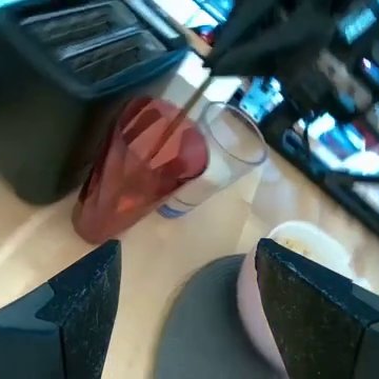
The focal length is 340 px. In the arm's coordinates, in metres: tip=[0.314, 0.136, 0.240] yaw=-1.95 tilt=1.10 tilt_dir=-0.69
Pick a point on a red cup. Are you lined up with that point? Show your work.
Red cup: at (141, 169)
Spot straight below the gripper: (13, 376)
Offset right in the picture ≈ 0.037 m
Offset up in the picture ≈ 0.134 m
Picture right, in the arm's axes = (cos(yaw), sin(yaw)) = (cos(-1.95), sin(-1.95)) = (-0.370, -0.929)
Picture up, in the arm's axes = (-sin(yaw), cos(yaw)) = (0.929, -0.370)
Move = offset right × picture right + offset up × picture up = 0.037 × (-0.370, -0.929) + 0.134 × (0.929, -0.370) = (0.111, -0.084) m
New position = tip + move = (0.314, 0.136) + (0.111, -0.084) = (0.425, 0.052) m
Distance to move = √(0.111² + (-0.084)²) = 0.139 m
Lined up (within 0.02 m)? 0.139 ≥ 0.02, so no
